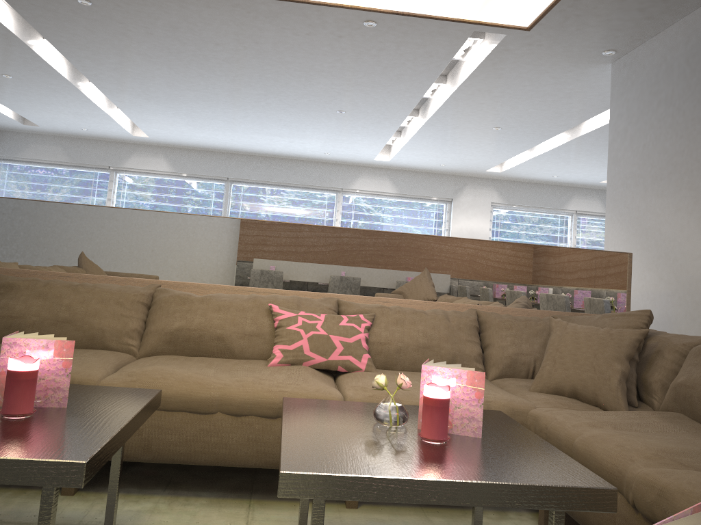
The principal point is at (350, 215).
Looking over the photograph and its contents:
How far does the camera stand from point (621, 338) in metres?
2.24

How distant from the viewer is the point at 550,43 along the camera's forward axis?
4225 millimetres

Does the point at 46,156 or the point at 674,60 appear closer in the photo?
the point at 674,60

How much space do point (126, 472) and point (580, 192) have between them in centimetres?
902

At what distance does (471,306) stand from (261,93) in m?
3.80

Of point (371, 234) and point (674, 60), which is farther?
point (674, 60)

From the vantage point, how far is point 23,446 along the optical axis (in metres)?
1.14

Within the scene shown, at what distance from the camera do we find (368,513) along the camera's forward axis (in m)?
2.01

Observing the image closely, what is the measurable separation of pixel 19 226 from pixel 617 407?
8.56 feet

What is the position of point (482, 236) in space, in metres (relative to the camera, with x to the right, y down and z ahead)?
(2.10, 0.35, 9.64)

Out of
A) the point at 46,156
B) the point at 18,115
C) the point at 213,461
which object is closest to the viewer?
the point at 213,461

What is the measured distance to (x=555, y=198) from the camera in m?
9.82

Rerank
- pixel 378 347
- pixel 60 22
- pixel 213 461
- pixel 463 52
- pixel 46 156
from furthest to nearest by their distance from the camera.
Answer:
pixel 46 156
pixel 463 52
pixel 60 22
pixel 378 347
pixel 213 461

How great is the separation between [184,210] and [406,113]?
4493mm

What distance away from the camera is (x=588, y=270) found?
9.94 feet

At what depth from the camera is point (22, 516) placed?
5.83 feet

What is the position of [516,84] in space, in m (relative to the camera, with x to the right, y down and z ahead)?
(1.41, -1.11, 5.13)

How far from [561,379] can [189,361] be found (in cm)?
141

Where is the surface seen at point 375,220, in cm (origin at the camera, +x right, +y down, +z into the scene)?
(40, 9, 966)

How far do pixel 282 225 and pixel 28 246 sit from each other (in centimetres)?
116

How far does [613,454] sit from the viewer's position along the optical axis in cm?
158

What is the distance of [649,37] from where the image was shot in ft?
13.1

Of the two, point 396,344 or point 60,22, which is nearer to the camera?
point 396,344
